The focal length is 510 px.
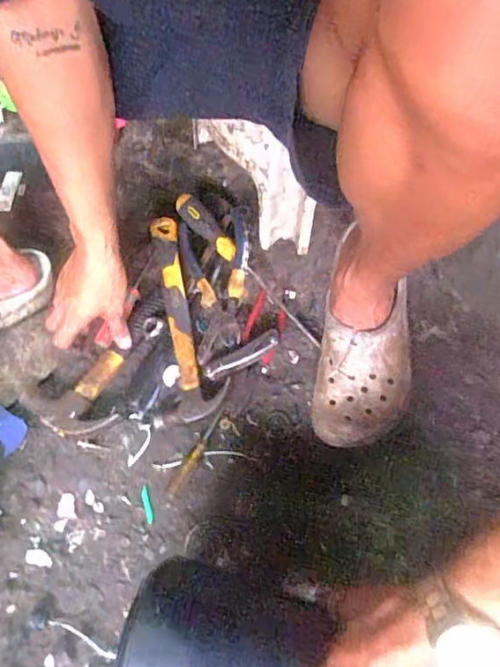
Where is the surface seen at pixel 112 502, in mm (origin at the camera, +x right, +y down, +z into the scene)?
(-158, 194, 572)

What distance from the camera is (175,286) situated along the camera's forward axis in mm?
661

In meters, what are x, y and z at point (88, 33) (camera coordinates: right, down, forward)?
(-0.129, -0.239, 0.413)

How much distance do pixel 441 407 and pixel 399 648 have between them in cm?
34.4

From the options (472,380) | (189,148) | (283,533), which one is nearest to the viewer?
(283,533)

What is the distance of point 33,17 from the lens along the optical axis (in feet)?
1.26

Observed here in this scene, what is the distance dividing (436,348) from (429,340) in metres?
0.01

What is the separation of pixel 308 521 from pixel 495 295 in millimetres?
371

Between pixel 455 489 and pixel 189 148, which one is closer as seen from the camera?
pixel 455 489

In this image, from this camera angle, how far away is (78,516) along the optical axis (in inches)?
22.38

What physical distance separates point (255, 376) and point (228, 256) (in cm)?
16.6

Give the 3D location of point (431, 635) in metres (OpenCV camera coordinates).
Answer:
(0.108, 0.180, 0.298)

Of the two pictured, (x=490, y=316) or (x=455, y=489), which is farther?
(x=490, y=316)

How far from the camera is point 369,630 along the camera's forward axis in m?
0.33

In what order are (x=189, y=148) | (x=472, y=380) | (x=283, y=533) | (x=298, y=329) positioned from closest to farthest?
(x=283, y=533) < (x=472, y=380) < (x=298, y=329) < (x=189, y=148)

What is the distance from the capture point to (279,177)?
2.101 feet

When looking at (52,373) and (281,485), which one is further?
(52,373)

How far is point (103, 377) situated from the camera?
62.1cm

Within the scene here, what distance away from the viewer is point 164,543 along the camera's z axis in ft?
1.79

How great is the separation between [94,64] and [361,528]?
514 mm

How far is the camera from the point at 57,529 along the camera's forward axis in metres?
0.56

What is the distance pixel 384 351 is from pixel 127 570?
0.37m

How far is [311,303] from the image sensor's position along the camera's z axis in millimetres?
679
